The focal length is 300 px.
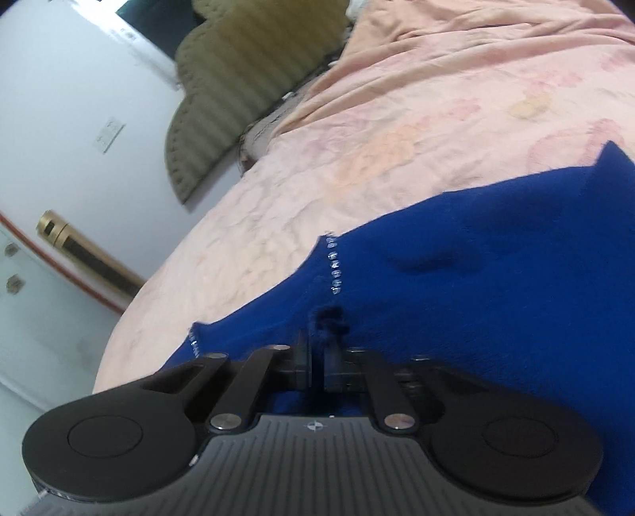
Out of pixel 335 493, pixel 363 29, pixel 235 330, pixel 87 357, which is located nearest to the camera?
pixel 335 493

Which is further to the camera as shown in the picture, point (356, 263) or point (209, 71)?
point (209, 71)

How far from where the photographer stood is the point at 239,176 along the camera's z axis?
133.9cm

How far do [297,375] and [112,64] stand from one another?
158.6cm

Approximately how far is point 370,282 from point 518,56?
258 mm

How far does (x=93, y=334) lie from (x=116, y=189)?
2.391 ft

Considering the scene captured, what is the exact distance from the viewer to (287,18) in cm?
100.7

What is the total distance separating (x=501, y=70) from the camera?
7.30 inches

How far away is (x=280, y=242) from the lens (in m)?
0.288

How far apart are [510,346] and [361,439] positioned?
0.242 feet

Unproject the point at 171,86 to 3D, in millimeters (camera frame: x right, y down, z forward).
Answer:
(-653, -824, 1053)

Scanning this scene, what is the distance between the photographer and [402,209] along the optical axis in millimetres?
184

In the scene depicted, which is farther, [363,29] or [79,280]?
[79,280]

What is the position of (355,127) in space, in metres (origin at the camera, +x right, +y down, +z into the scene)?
(0.049, -0.167, 0.325)

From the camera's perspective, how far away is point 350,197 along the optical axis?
243 millimetres

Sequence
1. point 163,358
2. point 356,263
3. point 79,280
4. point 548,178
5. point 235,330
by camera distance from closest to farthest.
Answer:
point 548,178 < point 356,263 < point 235,330 < point 163,358 < point 79,280

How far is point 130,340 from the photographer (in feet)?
1.691

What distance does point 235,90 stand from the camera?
1119 millimetres

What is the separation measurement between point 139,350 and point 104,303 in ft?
4.161

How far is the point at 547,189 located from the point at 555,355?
0.087m

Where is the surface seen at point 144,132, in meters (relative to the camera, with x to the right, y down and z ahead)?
(-0.781, -0.619, 1.100)

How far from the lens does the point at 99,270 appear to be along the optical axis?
3.476ft

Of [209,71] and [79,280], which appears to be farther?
[79,280]
